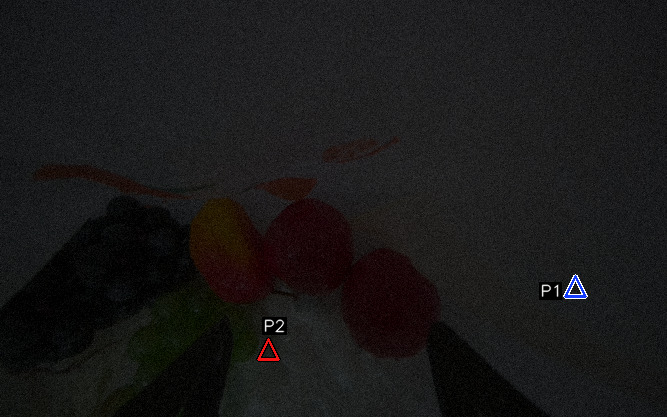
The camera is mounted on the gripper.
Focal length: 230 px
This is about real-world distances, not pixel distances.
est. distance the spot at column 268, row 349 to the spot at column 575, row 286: 242 mm.
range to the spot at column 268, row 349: 170 mm.
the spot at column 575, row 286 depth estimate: 183 mm.
